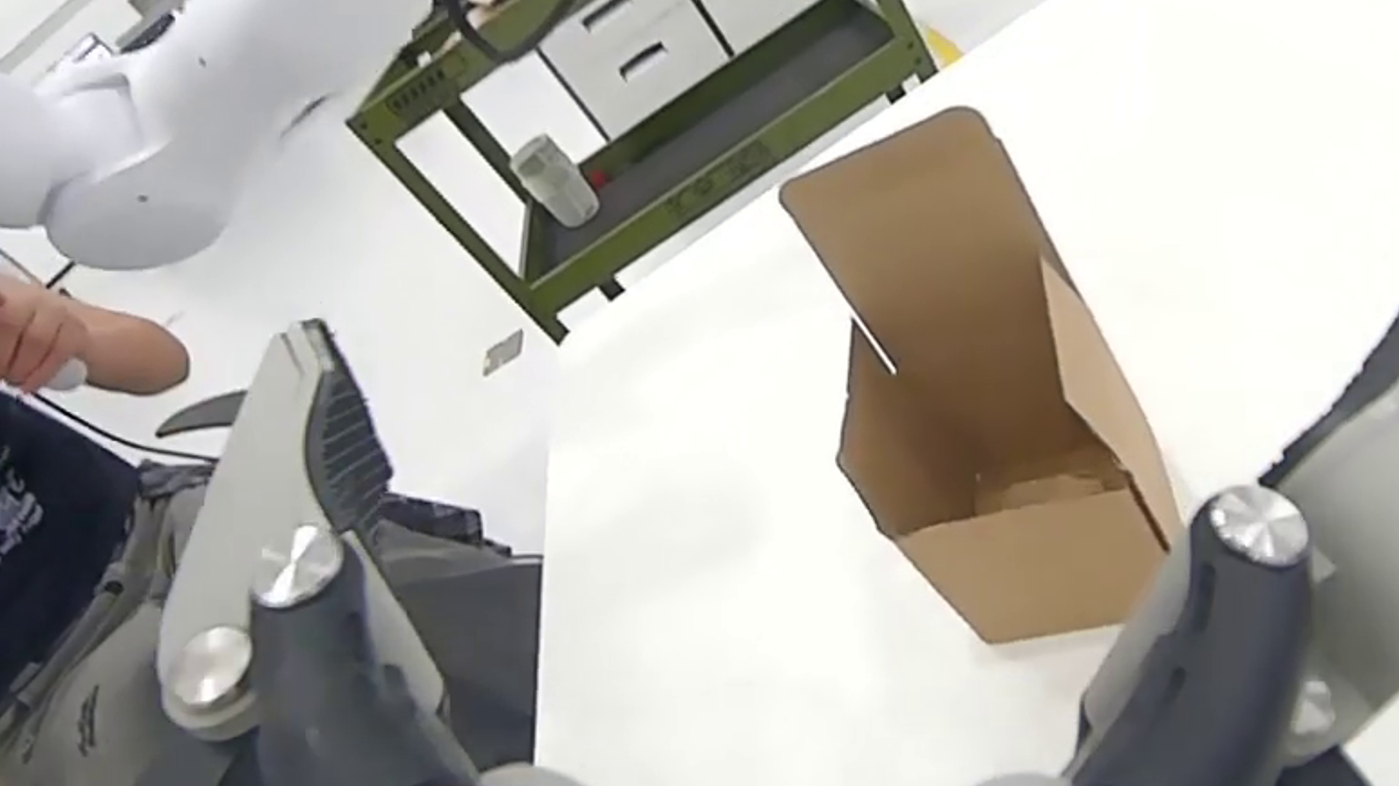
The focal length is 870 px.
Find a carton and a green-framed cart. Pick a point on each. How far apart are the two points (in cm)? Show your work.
Carton: at (996, 445), depth ≈ 37.2 cm
Green-framed cart: at (819, 87), depth ≈ 119.7 cm
Offset across the image ≈ 33.9 cm
Depth offset = 119.7 - 37.2 = 82.5 cm
Straight-line distance = √(offset across the image² + depth offset²) = √(33.9² + 82.5²) = 89.2 cm
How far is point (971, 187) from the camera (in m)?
0.30
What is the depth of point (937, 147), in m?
0.29
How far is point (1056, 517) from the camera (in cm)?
27.8
